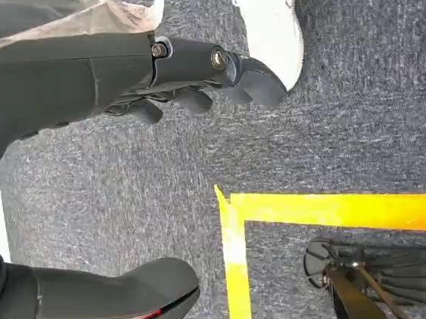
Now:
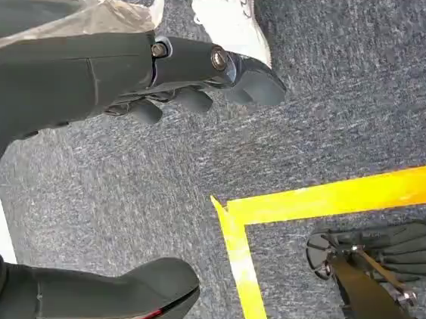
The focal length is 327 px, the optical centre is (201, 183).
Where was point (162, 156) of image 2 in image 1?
[170, 136]
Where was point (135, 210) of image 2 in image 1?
[134, 186]
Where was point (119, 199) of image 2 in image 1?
[118, 171]
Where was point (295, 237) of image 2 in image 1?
[294, 241]
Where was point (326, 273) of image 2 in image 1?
[322, 283]
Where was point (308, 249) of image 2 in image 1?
[306, 256]
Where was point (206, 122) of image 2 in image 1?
[223, 110]
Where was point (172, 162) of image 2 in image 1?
[180, 145]
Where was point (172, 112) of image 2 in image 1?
hidden
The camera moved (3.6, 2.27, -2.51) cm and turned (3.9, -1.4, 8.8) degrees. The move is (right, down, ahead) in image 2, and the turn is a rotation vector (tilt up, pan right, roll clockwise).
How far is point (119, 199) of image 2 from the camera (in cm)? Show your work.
In image 1: (118, 171)
Lens distortion: small
With the camera's turn undone = (118, 171) rotated by (-3.9, 1.4, -8.8) degrees = (127, 205)
Shift in x = 127 - 119 = 8 px, too small to triangulate
Depth ≈ 110.4 cm
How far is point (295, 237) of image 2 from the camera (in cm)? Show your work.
In image 1: (294, 241)
Lens distortion: small
With the camera's turn undone = (294, 241) rotated by (-3.9, 1.4, -8.8) degrees = (314, 249)
Shift in x = 314 - 295 = 19 px
Pixels from centre = 314 - 201 = 113 px
Depth = (focal length × move right - pixels from centre × move ahead) / shift = (327 × 3.6 - 113 × (-2.51)) / 19 = (1177.2 - (-283.63)) / 19 = 1460.83 / 19 = 76.9 cm
